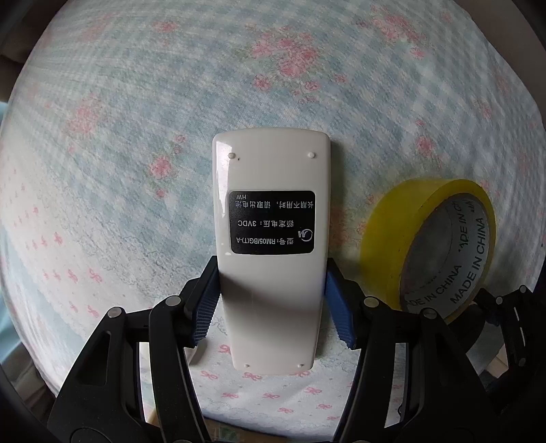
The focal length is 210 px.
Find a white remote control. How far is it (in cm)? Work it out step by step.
Location: (271, 218)
Opposite edges: (216, 251), (327, 251)
Size in pixels = 327 - 216 = 111 px
Actual size ≈ 5.4 cm
Depth = focal length · actual size / size in pixels = 210 · 5.4 / 111 = 10.2 cm
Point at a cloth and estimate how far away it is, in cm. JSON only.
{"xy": [137, 102], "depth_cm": 10.3}
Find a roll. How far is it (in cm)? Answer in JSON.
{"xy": [433, 239], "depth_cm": 11.7}
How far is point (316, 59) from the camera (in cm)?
10.2
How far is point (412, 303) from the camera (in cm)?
11.2
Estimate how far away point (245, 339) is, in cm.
10.7
